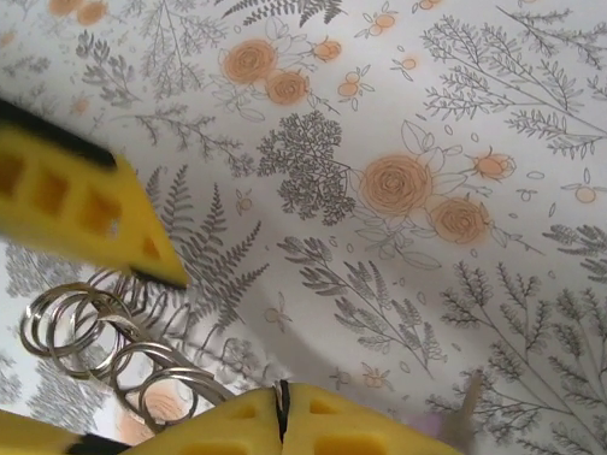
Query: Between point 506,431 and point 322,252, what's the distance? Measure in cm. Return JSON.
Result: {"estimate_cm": 12.6}
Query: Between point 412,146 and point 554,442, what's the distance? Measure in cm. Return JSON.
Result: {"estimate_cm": 16.9}
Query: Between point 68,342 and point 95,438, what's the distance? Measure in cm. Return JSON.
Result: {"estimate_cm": 17.4}
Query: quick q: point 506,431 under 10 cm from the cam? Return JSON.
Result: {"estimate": false}
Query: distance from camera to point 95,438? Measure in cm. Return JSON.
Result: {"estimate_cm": 12.3}
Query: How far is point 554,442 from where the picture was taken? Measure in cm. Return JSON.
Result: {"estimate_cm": 21.4}
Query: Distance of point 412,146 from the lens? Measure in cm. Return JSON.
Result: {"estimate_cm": 28.7}
